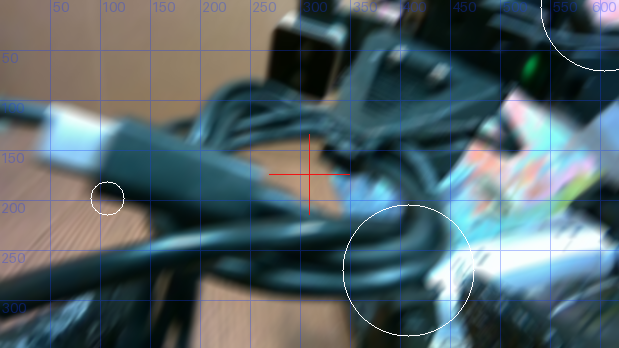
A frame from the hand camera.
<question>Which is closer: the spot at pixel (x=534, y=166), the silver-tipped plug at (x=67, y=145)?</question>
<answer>The silver-tipped plug at (x=67, y=145)</answer>
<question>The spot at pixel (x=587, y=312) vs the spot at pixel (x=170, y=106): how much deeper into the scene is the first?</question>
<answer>316 mm</answer>
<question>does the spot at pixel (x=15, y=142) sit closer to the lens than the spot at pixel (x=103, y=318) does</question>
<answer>No</answer>
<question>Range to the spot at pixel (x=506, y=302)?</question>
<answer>74 mm</answer>
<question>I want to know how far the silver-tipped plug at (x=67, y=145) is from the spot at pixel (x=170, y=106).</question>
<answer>781 mm</answer>
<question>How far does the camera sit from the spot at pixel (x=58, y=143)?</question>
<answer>63 mm</answer>
